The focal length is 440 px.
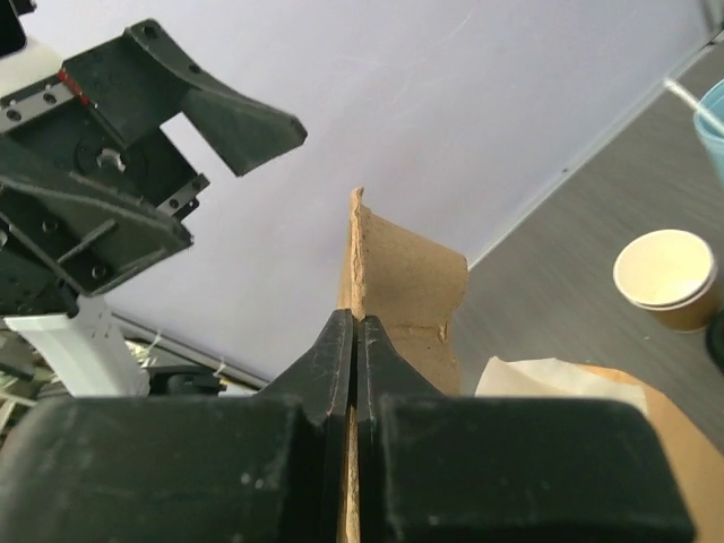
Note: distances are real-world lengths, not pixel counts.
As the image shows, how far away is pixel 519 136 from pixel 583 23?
0.596 feet

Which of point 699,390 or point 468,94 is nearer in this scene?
point 699,390

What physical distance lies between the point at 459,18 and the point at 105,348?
604mm

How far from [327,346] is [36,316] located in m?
0.34

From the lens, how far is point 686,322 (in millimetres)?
477

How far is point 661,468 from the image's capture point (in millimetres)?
32

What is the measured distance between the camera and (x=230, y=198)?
0.69 metres

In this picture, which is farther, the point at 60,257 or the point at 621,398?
the point at 621,398

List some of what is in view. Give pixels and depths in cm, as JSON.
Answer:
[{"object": "lidless paper cup", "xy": [668, 277], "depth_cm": 44.6}, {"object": "pulp cup carrier", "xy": [390, 272], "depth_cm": 15.6}]

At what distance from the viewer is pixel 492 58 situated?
66.0 centimetres

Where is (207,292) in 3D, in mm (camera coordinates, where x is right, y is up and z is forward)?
(-275, -38, 780)

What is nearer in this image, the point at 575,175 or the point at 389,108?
the point at 389,108

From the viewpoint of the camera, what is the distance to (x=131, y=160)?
0.851ft

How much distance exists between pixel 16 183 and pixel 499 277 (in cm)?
66.5

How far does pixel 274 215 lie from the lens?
0.72 m

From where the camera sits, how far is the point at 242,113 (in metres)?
0.24

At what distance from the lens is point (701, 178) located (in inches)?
22.74

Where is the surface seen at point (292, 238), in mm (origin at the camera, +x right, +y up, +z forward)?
(-122, 56, 758)
